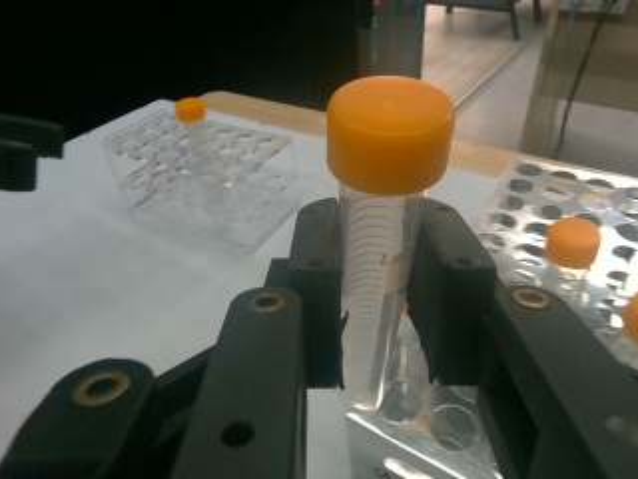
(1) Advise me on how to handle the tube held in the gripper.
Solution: Keep it upright and grip it gently but firmly so it doesn't slip or crack.
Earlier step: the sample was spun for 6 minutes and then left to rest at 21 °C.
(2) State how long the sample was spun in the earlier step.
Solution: The sample was spun for 6 minutes.
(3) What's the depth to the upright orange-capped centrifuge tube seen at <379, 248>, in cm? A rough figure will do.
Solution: approximately 8 centimeters
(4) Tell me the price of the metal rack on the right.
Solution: I can't tell its price from the photo.
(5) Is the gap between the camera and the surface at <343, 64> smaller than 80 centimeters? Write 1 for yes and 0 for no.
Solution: 0
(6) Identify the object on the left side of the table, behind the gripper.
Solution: It is a clear plastic tube rack with an orange-capped tube in it.
